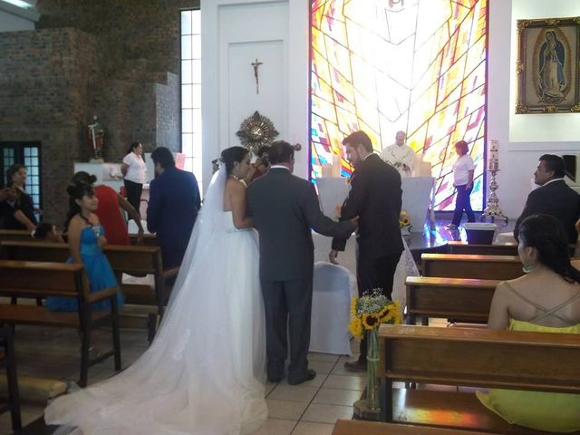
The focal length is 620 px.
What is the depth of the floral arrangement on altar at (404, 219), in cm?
782.8
